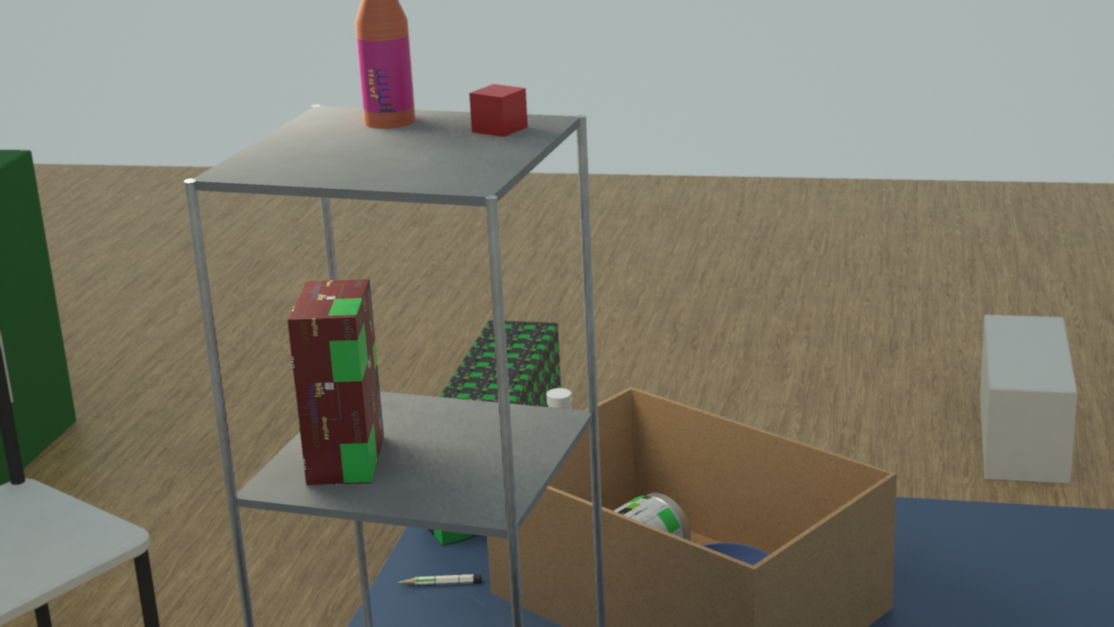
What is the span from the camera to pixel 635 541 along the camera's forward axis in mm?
1750

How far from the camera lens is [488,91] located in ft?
4.94

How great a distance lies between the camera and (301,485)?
5.069ft

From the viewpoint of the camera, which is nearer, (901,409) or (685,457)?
(685,457)

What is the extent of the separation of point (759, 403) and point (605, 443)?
2562 mm

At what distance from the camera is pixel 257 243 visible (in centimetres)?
599.8

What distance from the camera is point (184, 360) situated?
5.02 metres

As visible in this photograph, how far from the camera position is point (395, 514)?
1.49 meters

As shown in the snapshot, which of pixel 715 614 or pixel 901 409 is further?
pixel 901 409

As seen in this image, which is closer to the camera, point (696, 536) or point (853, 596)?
point (853, 596)

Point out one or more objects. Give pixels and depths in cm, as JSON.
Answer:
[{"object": "block", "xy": [498, 110], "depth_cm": 149.2}, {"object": "box", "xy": [336, 381], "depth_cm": 150.5}]

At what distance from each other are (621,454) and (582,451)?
0.255 feet

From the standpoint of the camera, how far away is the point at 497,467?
1.56 m

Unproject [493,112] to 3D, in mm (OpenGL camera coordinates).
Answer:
(-57, 180, -1496)

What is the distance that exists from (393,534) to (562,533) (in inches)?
86.36

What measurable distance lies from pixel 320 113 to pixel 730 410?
303.2 centimetres

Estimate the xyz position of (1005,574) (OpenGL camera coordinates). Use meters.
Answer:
(0.521, -0.303, -1.937)

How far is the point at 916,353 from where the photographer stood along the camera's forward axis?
189.76 inches
